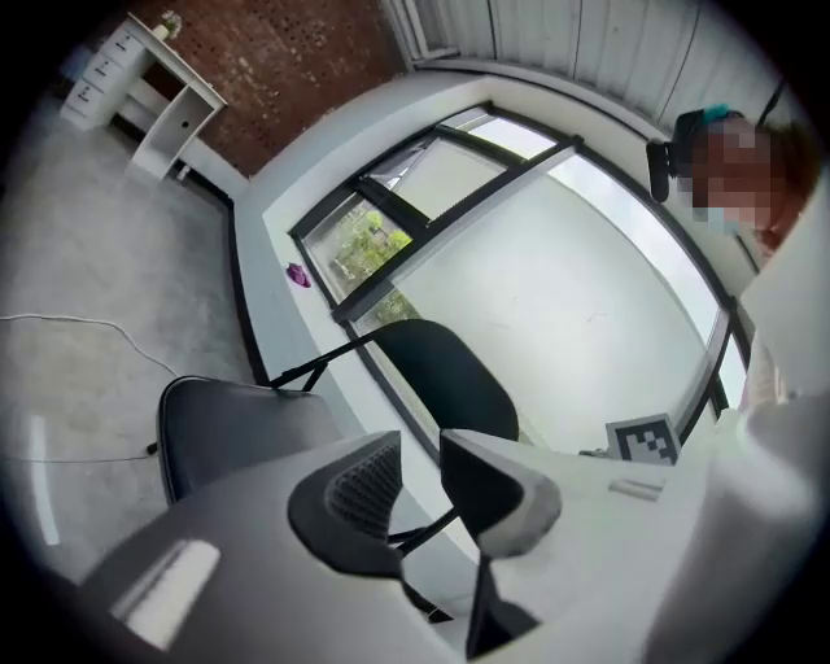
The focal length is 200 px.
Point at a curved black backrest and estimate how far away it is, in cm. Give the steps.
Location: (457, 388)
Edges: (423, 401), (478, 360)
Apparent span = √((478 - 423)² + (401 - 360)²) = 69 px
Actual span ≈ 16.4 cm
Depth = focal length · actual span / apparent span = 200 · 16.4 / 69 = 47.5 cm
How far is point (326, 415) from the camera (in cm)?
43.5
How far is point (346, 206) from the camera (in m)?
1.308
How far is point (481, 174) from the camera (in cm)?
106.0
